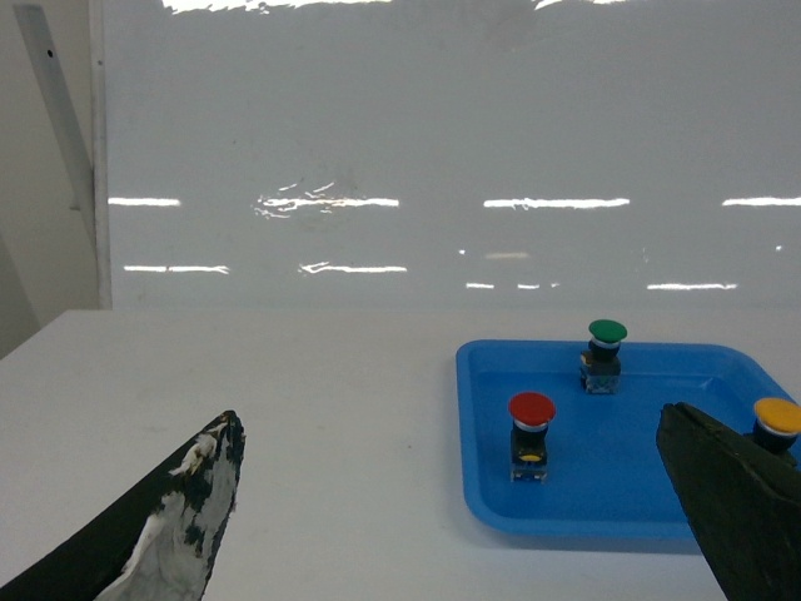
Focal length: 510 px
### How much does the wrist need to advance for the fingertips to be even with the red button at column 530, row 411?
0.238 m

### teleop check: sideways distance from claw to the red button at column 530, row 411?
0.090 m to the right

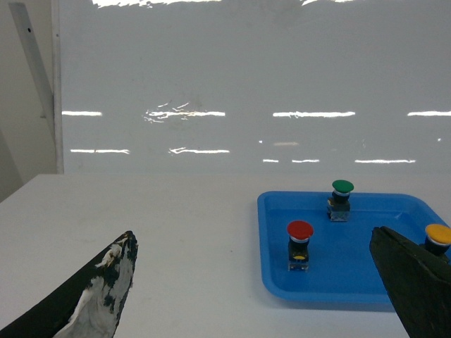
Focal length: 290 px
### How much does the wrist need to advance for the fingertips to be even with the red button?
0.238 m

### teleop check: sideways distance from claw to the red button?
0.092 m to the right

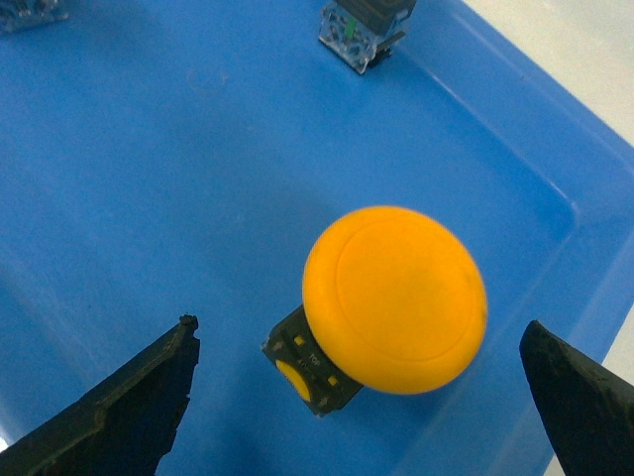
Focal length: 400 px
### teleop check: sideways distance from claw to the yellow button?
0.006 m to the right

